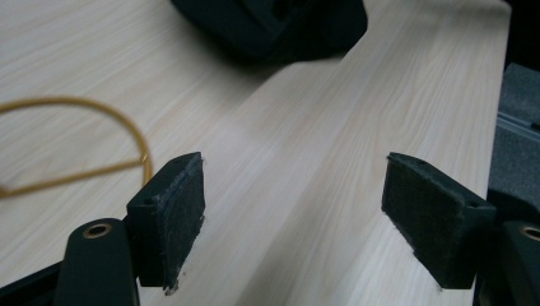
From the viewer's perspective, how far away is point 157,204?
0.066m

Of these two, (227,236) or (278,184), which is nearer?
(227,236)

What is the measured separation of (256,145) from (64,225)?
124 mm

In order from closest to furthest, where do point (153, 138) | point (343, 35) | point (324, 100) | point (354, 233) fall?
point (354, 233) → point (153, 138) → point (324, 100) → point (343, 35)

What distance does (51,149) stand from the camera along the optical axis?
18.2cm

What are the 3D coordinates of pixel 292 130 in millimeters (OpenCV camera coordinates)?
(18, -16, 206)

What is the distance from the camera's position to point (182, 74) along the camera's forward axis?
23.3 centimetres

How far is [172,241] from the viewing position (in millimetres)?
71

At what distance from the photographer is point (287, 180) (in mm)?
181

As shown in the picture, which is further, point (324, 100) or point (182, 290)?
point (324, 100)

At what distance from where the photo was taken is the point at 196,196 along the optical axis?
0.090 meters

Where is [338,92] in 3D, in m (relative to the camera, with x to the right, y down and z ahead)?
(0.059, -0.051, 0.233)

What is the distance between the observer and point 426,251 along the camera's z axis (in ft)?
0.256

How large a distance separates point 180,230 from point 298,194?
108 mm

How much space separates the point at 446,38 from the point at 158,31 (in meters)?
0.301

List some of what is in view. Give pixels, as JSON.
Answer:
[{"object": "ring", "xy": [96, 137]}]

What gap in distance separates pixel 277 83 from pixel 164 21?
0.140 meters

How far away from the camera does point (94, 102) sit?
20.7cm
